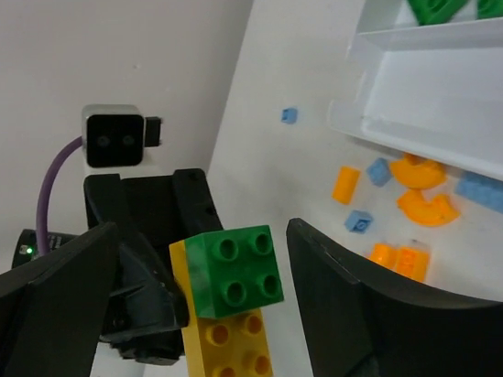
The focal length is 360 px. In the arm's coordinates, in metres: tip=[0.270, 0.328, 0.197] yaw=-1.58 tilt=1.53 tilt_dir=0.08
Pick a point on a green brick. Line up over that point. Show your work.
Green brick: pixel (236, 268)
Going straight down, the gripper lands at: (484, 278)
Offset right in the picture ≈ 0.005 m (measured parallel to the ground, though from here the point appears left of the landing spot)
Offset up in the picture ≈ -0.018 m (measured parallel to the ground, though from here the point appears above the landing spot)
Picture right, in the arm's axes = (cos(yaw), sin(yaw)) = (cos(-1.58), sin(-1.58)) = (-0.009, -1.000)
Picture up, in the arm's axes = (-sin(yaw), cos(yaw)) = (1.000, -0.009)
Move = offset right × picture right + offset up × picture up = 0.005 × (-0.009, -1.000) + (-0.018) × (1.000, -0.009) = (-0.018, -0.005) m
Goal = tip + move = (0.270, 0.328) + (-0.018, -0.005) = (0.252, 0.323) m
Distance to move = √((-0.018)² + (-0.005)²) = 0.019 m
Lined up before the move (within 0.02 m)? 0.019 < 0.02, so yes
